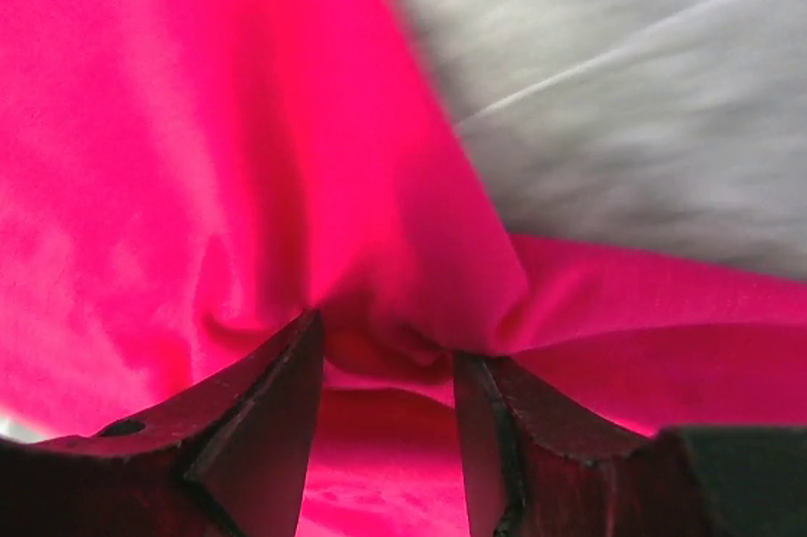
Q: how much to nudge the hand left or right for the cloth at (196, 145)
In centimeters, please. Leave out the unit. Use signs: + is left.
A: 4.3
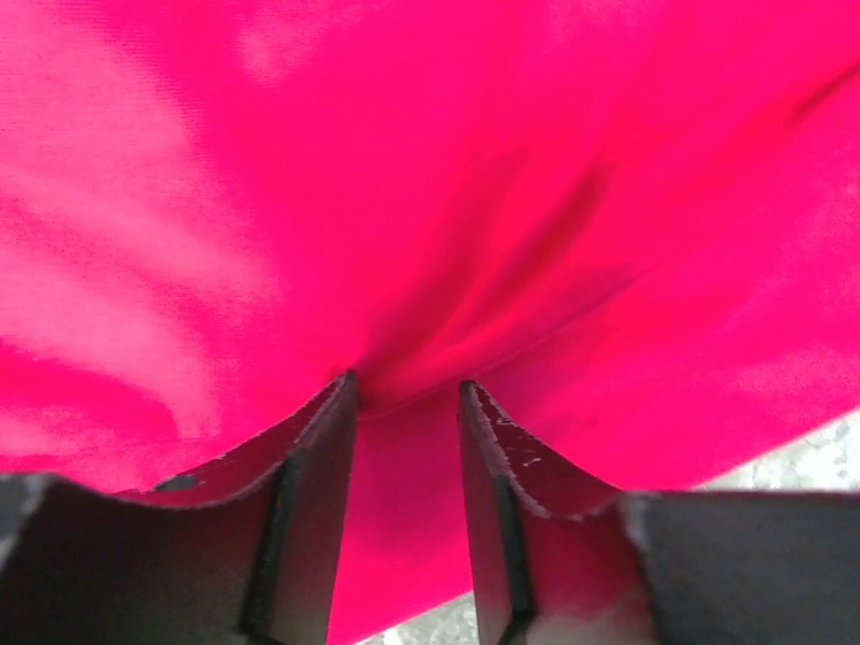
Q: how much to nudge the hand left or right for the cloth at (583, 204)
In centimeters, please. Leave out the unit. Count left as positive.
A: -4.9
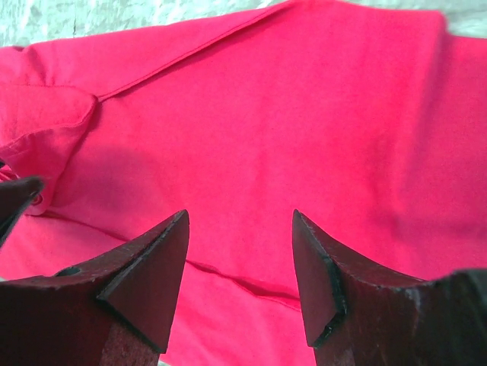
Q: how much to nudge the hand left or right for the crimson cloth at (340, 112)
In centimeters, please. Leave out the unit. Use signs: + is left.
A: -7.1
